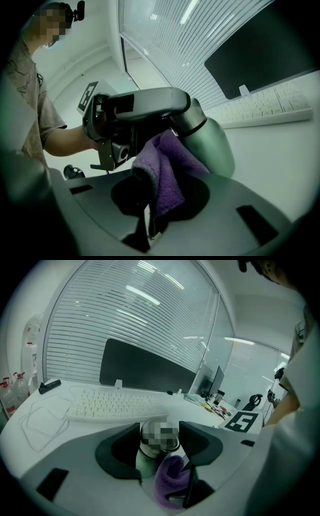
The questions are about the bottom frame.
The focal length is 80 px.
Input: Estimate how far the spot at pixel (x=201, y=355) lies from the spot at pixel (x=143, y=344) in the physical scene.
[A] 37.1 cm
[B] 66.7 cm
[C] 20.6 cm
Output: [B] 66.7 cm
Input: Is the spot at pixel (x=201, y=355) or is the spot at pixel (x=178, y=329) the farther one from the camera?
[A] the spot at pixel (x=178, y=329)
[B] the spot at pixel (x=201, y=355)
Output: [B] the spot at pixel (x=201, y=355)
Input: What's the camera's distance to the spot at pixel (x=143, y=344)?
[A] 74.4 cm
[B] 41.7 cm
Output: [B] 41.7 cm
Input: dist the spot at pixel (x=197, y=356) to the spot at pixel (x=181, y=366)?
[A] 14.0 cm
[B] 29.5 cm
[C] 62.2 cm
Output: [B] 29.5 cm
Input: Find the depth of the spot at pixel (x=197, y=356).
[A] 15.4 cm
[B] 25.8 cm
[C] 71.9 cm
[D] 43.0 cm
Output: [C] 71.9 cm
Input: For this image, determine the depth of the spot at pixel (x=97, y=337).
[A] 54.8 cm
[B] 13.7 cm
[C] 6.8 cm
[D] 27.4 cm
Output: [D] 27.4 cm
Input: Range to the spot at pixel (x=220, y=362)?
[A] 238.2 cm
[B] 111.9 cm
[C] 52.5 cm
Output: [B] 111.9 cm
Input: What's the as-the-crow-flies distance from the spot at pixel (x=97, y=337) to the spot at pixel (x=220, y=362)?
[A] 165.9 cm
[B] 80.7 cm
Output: [A] 165.9 cm
